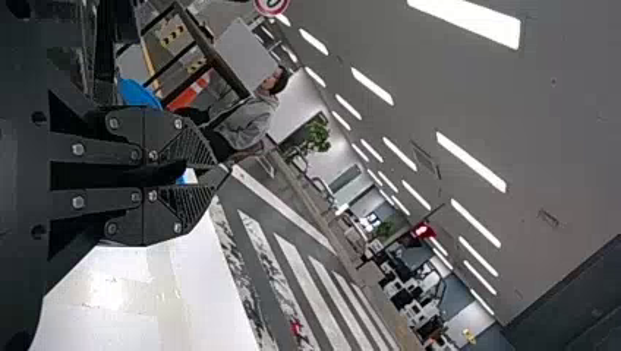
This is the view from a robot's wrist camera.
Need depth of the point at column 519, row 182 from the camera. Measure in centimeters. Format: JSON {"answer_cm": 375.2}
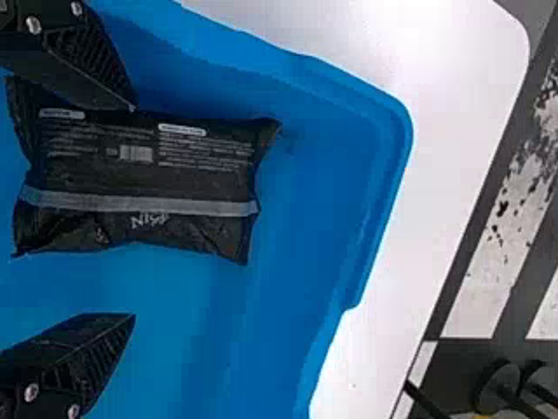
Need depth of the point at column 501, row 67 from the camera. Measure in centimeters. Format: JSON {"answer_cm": 32.7}
